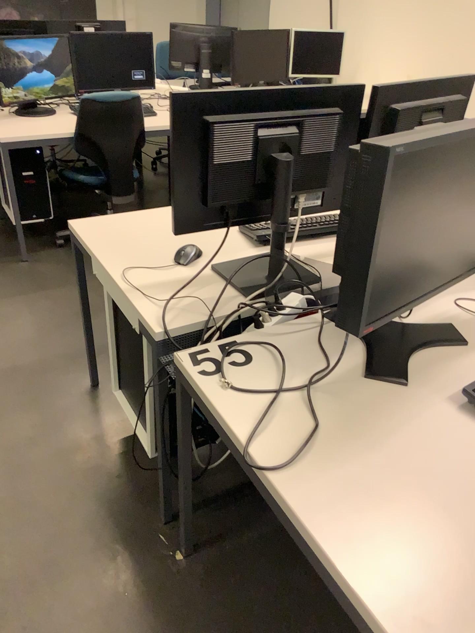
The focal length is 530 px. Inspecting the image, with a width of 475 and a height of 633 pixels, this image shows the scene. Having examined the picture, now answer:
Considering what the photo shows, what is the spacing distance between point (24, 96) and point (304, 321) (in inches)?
109

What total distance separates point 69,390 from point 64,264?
124cm

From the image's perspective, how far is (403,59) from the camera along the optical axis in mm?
4047

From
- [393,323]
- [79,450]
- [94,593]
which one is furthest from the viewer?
[79,450]

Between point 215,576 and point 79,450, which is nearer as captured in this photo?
point 215,576

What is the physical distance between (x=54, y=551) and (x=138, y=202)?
7.26 ft

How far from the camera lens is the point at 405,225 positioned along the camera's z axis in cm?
101

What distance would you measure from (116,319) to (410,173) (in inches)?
42.0

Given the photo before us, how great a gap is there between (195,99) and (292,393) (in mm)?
720

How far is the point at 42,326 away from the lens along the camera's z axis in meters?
2.59

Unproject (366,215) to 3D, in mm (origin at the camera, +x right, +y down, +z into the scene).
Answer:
(225, -164, 911)

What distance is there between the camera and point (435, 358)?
123 centimetres

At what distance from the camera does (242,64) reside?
3.88 metres

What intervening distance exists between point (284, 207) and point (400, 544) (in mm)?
881

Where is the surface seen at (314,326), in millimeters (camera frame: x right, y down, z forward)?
(197, 42, 1332)

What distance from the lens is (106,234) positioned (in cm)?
176

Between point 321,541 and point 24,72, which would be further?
point 24,72

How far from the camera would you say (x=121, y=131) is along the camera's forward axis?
117 inches

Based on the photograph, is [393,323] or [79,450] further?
[79,450]

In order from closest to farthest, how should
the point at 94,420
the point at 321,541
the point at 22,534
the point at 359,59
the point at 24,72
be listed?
the point at 321,541 < the point at 22,534 < the point at 94,420 < the point at 24,72 < the point at 359,59

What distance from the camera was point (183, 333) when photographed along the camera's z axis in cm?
132

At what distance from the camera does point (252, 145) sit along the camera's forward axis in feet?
4.54

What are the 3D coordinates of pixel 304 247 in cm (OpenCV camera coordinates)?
(23, -21, 176)
